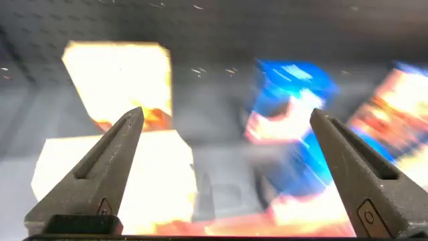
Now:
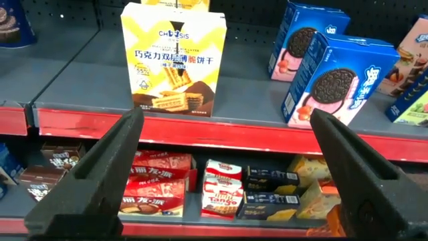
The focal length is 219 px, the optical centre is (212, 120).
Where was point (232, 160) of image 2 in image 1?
hidden
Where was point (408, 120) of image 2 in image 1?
hidden
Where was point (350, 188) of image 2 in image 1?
on the gripper
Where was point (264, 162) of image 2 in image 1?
hidden
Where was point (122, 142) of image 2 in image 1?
on the gripper
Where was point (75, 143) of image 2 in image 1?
hidden
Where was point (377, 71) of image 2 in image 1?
hidden
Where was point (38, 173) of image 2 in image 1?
out of view
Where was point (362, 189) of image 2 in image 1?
on the gripper
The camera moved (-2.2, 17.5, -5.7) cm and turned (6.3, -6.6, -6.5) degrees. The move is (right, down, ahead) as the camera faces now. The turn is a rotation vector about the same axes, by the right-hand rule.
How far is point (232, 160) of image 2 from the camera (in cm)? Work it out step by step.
In image 1: hidden, so can't triangulate
Depth by eye ≈ 75.8 cm
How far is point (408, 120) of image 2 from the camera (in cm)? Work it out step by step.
In image 1: hidden, so can't triangulate
Depth by eye ≈ 39.7 cm
